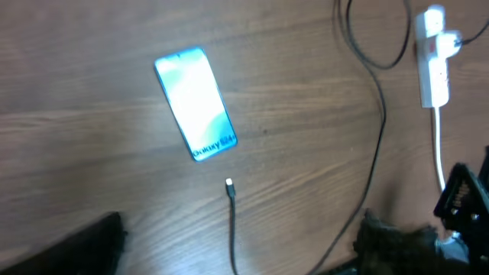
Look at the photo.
[request] how much to nudge the hand left or right for the phone at <184, 71>
Reply in plain English.
[reply] For the phone at <184, 71>: 0.087 metres to the left.
[request] Tell me whether the jaws would still fall short of the phone at <184, 71> once pushed 0.6 metres along their axis. (yes/no)
[reply] no
